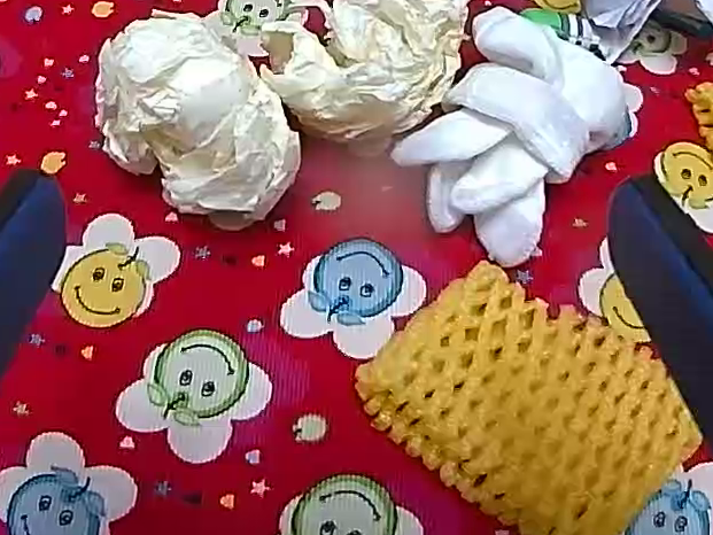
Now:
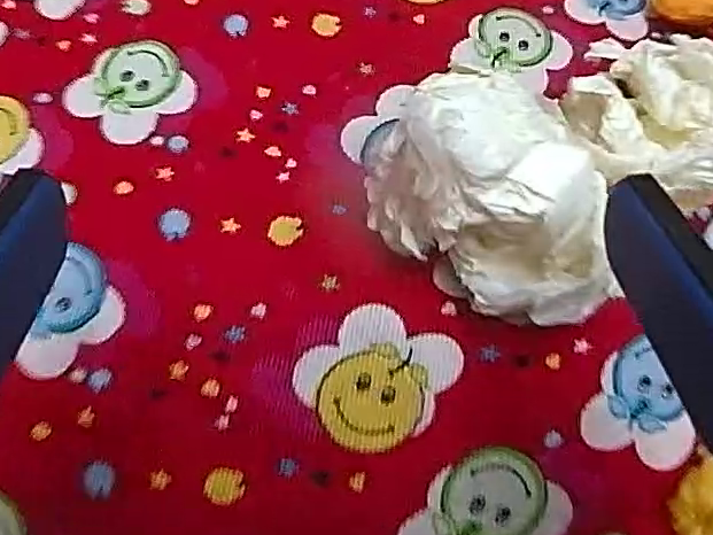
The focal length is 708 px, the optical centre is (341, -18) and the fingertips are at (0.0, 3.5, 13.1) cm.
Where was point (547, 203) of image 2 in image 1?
[186, 98]
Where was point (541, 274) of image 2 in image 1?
[211, 169]
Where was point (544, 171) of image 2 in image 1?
[193, 77]
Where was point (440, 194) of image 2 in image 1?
[120, 103]
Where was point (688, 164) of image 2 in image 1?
[348, 80]
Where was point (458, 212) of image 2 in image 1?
[137, 117]
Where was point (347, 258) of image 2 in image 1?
[95, 180]
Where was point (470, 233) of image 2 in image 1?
[157, 139]
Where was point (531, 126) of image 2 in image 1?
[195, 48]
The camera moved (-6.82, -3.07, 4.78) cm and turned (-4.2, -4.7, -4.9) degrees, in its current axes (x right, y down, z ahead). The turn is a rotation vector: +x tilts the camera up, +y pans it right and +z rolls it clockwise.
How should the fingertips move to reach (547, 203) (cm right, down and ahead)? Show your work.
In image 1: (186, 98)
Lens distortion: noticeable, but triangulation still works here
With the camera's turn undone = (186, 98) rotated by (4.2, 4.7, 4.9) degrees = (240, 33)
Parallax in x = 240 − 547 = -307 px
Pixels from centre = 240 − 341 = -101 px
Depth = (focal length × move right − pixels from centre × move ahead) / parallax = (708 × (-6.82) − (-101) × 4.78) / (-307) = (-4828.56 − (-482.78)) / (-307) = -4345.78 / (-307) = 14.2 cm
Right of the camera ≈ 4.4 cm
Down from the camera ≈ 4.7 cm
From the fingertips = (right, down, depth) − fingertips = (4.4, 4.7, 14.2) − (0.0, 3.5, 13.1) = (4.4, 1.2, 1.1) cm
Between the fingers? maybe
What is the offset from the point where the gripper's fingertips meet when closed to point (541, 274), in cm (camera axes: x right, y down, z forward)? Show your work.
In image 1: (211, 169)
Lens distortion: too large to triangulate
Depth ≈ 14.3 cm
Right of the camera ≈ 4.4 cm
Down from the camera ≈ 6.5 cm
From the fingertips = (right, down, depth) − fingertips = (4.4, 6.5, 14.3) − (0.0, 3.5, 13.1) = (4.4, 3.0, 1.2) cm
Between the fingers? no
